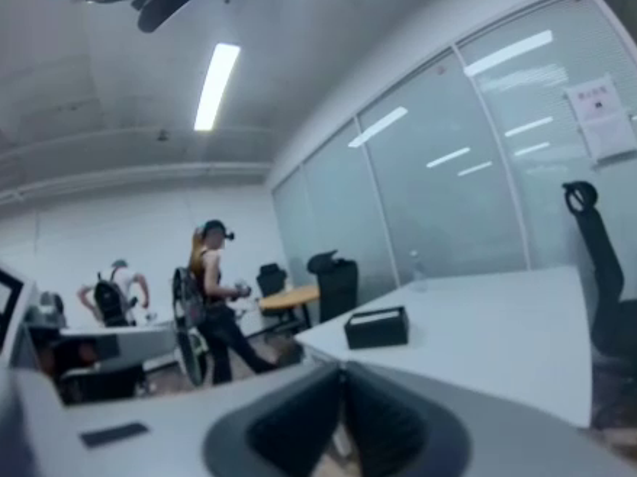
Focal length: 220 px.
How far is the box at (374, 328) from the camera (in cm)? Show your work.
Physical size ≈ 20.7 cm
Edges: (344, 331), (408, 325)
Size in pixels = √((408 - 344)² + (331 - 325)²) = 64 px
Depth = focal length × physical size / size in pixels = 220 × 20.7 / 64 = 71.2 cm
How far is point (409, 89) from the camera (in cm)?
149.7
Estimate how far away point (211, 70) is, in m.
1.36
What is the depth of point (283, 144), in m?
3.07
